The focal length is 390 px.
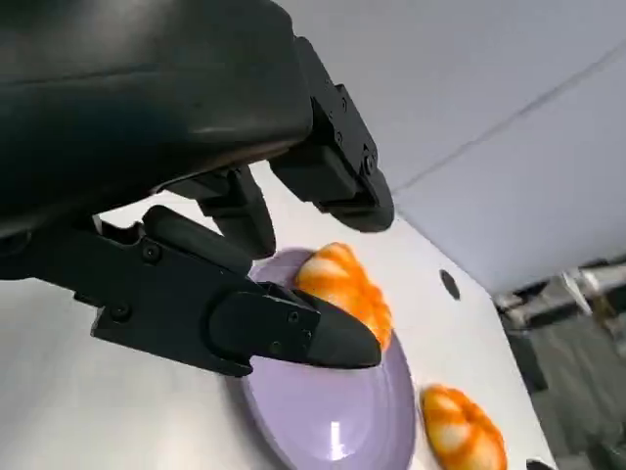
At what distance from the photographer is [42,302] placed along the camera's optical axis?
7.68 inches

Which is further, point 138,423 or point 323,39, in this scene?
point 323,39

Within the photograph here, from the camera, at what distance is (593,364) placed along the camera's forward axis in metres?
2.272

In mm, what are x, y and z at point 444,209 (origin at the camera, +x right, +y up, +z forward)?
(212, 46, 647)

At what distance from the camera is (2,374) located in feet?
0.556

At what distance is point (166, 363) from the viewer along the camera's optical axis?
0.226 m

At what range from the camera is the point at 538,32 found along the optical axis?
0.446 m

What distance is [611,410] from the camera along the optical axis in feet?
6.955

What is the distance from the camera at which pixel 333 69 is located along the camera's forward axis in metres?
0.491

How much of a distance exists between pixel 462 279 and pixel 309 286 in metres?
0.482

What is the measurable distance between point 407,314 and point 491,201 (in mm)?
277

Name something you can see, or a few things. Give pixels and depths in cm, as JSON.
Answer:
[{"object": "plate", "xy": [333, 432], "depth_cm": 29.0}]

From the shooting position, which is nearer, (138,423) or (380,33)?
(138,423)

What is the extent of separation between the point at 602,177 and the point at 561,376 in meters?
2.224

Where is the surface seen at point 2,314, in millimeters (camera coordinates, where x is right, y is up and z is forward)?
(-149, -37, 180)

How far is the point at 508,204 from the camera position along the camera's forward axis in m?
0.631

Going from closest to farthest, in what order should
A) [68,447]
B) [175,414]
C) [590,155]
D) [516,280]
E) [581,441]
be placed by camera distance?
[68,447], [175,414], [590,155], [516,280], [581,441]

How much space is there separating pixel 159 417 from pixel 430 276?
1.555 feet
